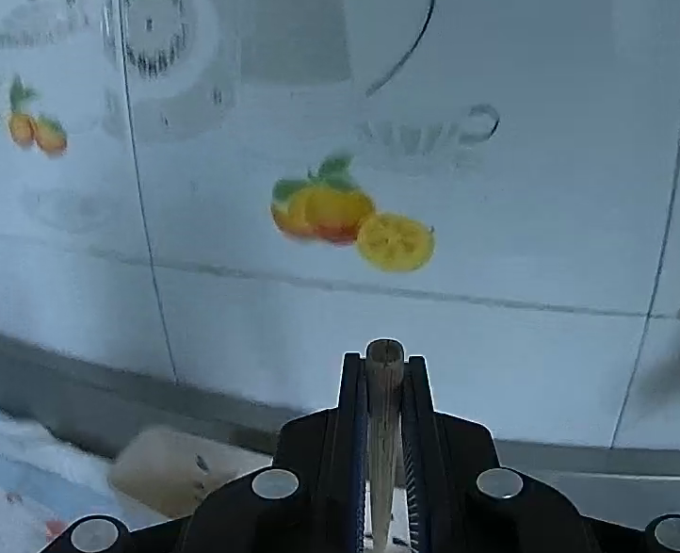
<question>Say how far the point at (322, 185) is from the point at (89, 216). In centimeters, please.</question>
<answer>The distance separating the point at (322, 185) and the point at (89, 216) is roughly 18.8 centimeters.</answer>
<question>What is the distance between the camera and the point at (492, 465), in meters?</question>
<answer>The point at (492, 465) sits 0.091 meters from the camera.</answer>
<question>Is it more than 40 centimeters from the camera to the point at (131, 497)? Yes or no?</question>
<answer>no</answer>
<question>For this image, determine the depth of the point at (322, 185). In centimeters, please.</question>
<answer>Along the camera's viewing axis, the point at (322, 185) is 33.2 centimeters out.</answer>
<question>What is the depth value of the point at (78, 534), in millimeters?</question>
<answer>Seen from the camera, the point at (78, 534) lies at a depth of 72 millimeters.</answer>
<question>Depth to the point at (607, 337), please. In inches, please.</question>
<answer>Along the camera's viewing axis, the point at (607, 337) is 12.7 inches out.</answer>
